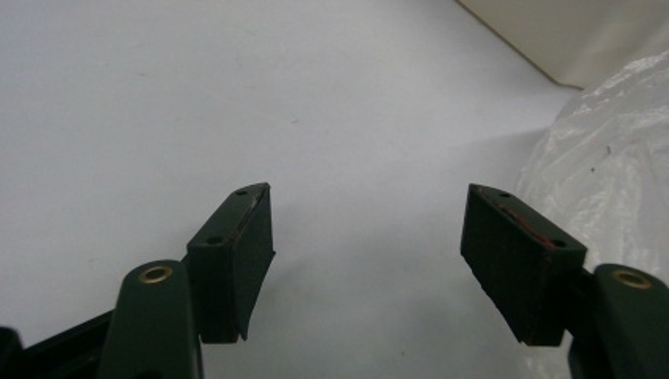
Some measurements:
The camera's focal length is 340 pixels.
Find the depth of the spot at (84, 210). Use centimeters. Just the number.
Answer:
12.3
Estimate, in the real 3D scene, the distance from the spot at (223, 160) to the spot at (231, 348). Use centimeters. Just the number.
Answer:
7.3
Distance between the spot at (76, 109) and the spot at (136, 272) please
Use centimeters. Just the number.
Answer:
12.6
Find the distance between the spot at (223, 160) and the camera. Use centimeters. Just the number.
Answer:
14.1
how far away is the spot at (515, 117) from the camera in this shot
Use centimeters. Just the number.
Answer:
17.4
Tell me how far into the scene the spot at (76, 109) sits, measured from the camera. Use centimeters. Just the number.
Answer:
15.0
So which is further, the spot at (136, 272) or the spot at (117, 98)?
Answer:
spot at (117, 98)
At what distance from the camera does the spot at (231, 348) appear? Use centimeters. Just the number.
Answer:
10.1
